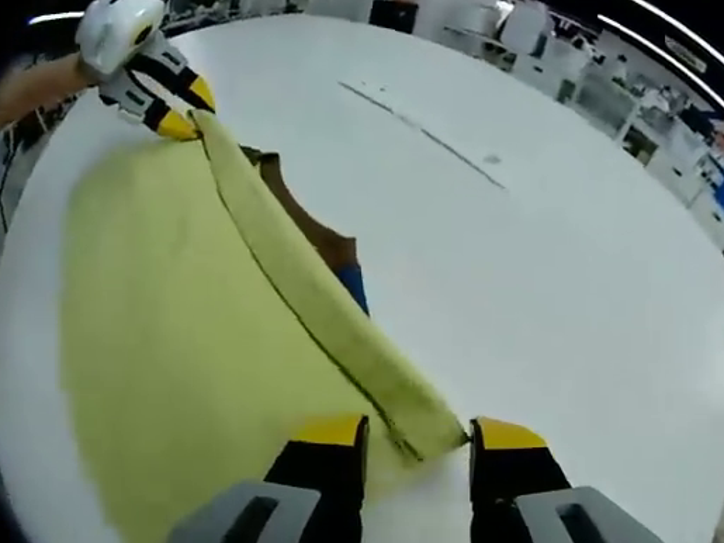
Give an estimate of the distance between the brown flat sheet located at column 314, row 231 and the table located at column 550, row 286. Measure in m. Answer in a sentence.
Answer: A straight line from the brown flat sheet located at column 314, row 231 to the table located at column 550, row 286 would be 0.169 m long.
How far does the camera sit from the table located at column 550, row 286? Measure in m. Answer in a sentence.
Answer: The table located at column 550, row 286 has a depth from the camera of 0.184 m.
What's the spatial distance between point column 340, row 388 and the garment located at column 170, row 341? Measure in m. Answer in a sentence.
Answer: The garment located at column 170, row 341 lies at a distance from point column 340, row 388 of about 0.094 m.
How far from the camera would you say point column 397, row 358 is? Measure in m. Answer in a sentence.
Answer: The range from the camera to point column 397, row 358 is 0.130 m.
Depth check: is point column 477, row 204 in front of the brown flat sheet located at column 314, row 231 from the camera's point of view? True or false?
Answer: False
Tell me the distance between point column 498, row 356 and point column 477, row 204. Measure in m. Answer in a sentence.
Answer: The actual distance between point column 498, row 356 and point column 477, row 204 is close to 0.133 m.
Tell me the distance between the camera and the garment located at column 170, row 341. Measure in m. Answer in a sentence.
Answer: The garment located at column 170, row 341 appears at a camera distance of 0.131 m.
